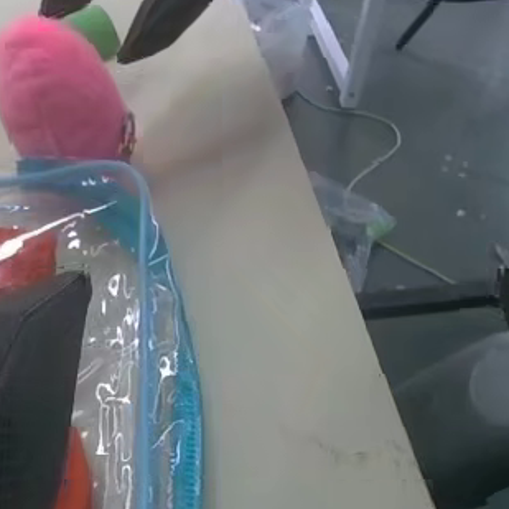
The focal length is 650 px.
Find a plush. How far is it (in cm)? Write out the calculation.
Position in the image: (56, 94)
Opposite edges: (52, 18), (72, 160)
Apparent size = sqrt((72 - 52)^2 + (160 - 18)^2) = 143 px
Actual size: about 6.8 cm
Distance from the camera = focal length * actual size / apparent size = 650 * 6.8 / 143 = 30.9 cm
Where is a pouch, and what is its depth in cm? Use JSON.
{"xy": [165, 359], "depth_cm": 27.7}
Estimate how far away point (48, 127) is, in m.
0.32
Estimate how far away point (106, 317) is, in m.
0.29
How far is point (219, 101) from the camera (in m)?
0.42
